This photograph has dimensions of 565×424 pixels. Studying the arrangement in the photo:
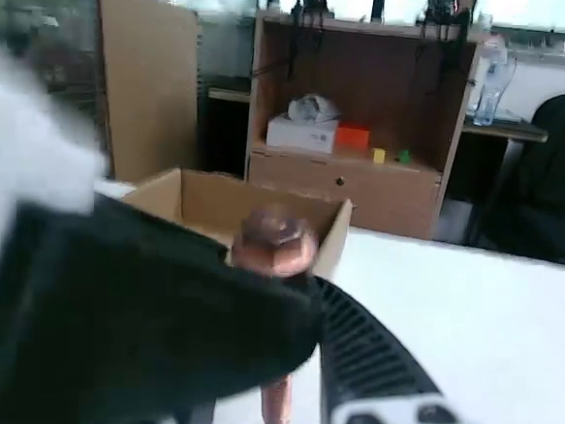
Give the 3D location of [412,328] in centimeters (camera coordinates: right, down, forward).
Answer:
(8.6, 7.7, 28.7)

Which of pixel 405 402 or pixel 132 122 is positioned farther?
pixel 132 122

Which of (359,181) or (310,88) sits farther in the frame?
(310,88)

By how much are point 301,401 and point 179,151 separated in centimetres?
134.5

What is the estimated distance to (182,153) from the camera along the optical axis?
1508 millimetres

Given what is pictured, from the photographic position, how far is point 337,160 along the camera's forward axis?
1163 millimetres

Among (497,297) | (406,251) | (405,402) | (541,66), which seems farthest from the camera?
(541,66)

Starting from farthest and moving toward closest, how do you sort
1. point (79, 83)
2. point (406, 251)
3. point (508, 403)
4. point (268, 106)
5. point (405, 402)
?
point (268, 106) → point (79, 83) → point (406, 251) → point (508, 403) → point (405, 402)

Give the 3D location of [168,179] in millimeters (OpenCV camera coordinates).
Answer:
(-93, -27, 359)

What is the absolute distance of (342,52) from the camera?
4.403ft

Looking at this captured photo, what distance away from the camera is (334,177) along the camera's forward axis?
3.844 ft

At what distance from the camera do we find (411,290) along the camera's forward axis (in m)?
0.334

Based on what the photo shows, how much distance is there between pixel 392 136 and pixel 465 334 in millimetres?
1175

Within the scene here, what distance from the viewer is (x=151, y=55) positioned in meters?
1.230

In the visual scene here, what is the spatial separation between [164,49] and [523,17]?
1.590m

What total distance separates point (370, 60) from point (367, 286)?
1.141 meters

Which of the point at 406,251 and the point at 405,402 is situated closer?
the point at 405,402

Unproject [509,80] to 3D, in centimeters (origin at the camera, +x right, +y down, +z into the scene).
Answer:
(93.9, -54.4, 181.2)

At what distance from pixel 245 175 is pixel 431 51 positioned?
649 millimetres

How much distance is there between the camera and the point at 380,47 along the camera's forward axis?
131.1 centimetres

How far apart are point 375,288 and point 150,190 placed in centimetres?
18.7

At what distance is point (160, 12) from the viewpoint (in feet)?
4.111

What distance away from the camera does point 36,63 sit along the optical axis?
40.66 inches
